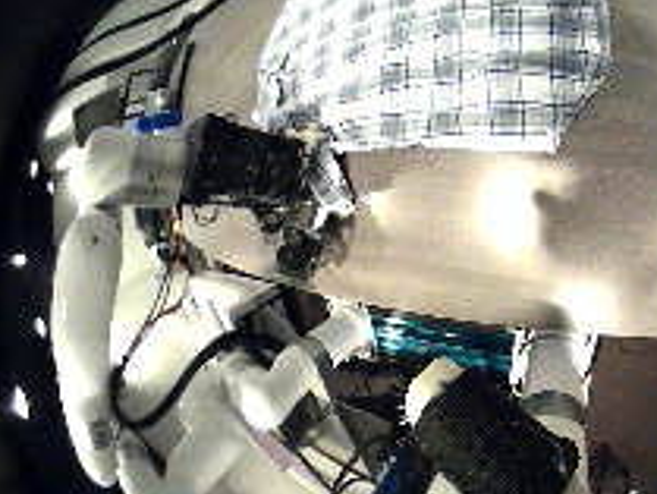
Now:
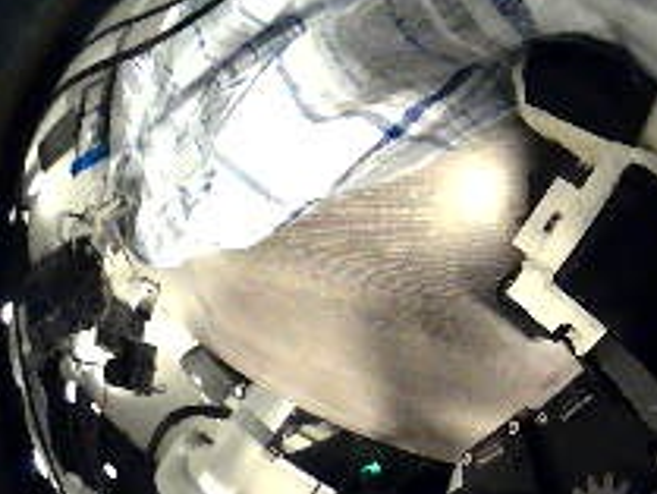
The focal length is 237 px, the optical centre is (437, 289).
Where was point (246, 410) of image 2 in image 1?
[312, 336]
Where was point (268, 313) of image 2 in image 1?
[416, 175]
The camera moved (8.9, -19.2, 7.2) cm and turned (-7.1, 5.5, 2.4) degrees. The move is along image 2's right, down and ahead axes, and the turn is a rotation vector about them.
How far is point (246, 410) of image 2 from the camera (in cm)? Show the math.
In image 1: (312, 336)
Lens distortion: too large to triangulate
Depth by eye ≈ 36.5 cm
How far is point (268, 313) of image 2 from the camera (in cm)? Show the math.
In image 1: (416, 175)
Lens distortion: too large to triangulate
Depth by eye ≈ 18.1 cm
